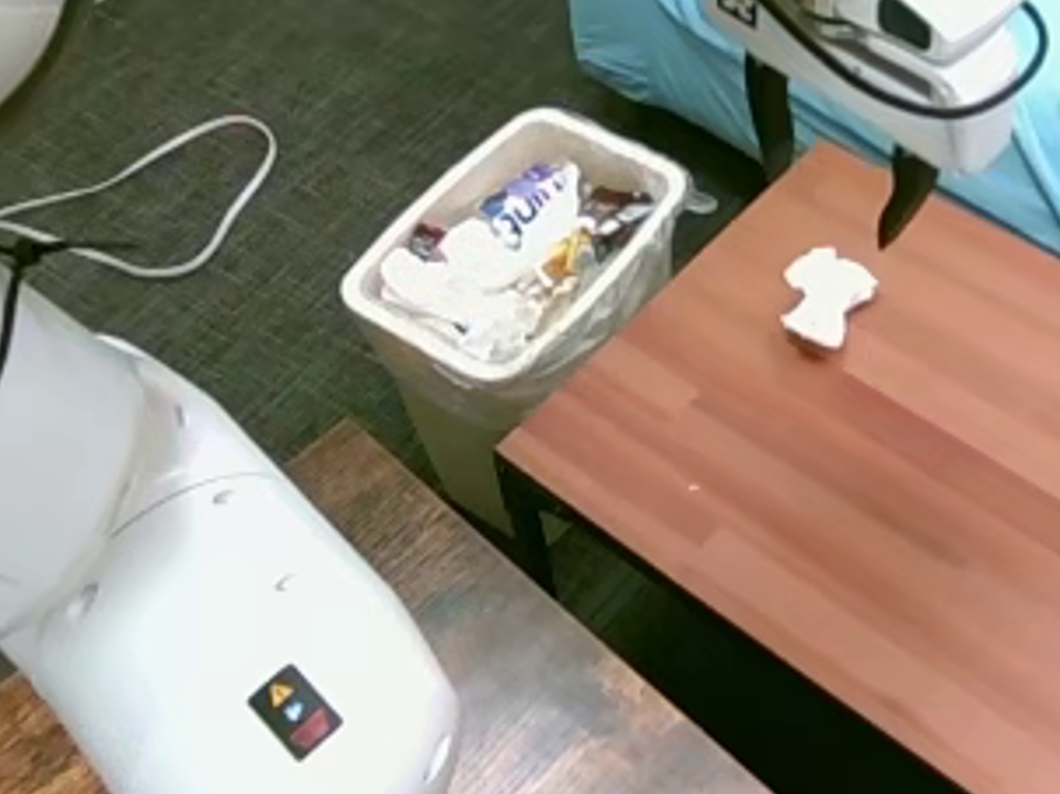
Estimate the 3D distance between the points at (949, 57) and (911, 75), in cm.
4.1
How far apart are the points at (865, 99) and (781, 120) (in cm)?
9.5
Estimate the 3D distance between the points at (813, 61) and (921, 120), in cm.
7.5
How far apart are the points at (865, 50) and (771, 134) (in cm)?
12.6
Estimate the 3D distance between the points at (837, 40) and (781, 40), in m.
0.044
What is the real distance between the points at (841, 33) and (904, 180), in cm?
9.3
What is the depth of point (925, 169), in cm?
77.2
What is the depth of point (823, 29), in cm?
73.9
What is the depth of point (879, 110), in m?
0.736
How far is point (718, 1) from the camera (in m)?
0.791
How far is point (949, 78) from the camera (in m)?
0.673
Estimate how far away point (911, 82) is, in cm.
70.7
